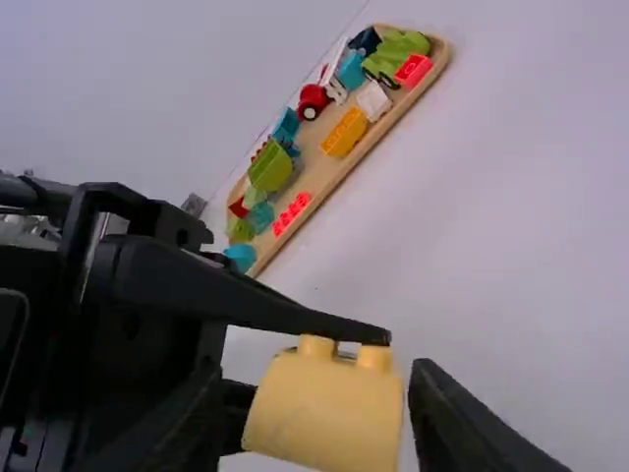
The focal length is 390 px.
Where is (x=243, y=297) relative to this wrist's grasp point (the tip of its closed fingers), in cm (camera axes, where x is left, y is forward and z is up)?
(2.1, 1.4, 1.9)

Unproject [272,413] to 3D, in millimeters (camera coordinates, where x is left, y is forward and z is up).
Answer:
(9, 81, -36)

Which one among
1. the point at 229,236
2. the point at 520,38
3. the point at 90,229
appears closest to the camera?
the point at 90,229

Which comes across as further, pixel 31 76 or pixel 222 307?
pixel 31 76

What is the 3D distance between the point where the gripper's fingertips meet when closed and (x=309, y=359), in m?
0.008

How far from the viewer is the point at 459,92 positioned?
0.366 metres

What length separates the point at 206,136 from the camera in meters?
0.755

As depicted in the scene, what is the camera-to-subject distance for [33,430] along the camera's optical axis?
105mm

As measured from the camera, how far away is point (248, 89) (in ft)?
2.383

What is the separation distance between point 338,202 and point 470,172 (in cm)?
16.0

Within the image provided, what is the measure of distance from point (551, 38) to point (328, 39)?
0.483 meters

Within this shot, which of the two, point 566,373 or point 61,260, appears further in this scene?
point 566,373

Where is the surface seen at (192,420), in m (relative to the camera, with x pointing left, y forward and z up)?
(0.024, 0.073, -0.034)

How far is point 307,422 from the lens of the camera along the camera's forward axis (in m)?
0.079

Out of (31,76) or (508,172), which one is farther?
(31,76)

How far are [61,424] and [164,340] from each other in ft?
0.129

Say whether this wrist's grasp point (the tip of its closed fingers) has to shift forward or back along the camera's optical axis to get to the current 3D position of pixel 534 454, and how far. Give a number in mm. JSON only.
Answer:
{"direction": "back", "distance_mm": 41}

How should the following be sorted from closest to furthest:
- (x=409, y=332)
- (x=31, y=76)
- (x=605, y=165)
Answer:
(x=605, y=165)
(x=409, y=332)
(x=31, y=76)

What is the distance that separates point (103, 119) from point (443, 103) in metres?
0.610

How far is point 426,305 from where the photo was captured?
0.910 feet

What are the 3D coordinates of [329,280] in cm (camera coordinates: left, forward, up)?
(-1.4, 37.4, -3.9)

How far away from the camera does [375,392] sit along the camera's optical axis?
0.083 meters

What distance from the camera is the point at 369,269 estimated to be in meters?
0.341

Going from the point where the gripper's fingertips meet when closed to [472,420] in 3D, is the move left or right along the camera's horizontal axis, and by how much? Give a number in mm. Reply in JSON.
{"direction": "right", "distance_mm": 25}

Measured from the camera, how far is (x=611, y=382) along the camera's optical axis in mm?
177

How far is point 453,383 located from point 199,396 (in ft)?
0.168

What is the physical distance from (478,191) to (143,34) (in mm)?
621
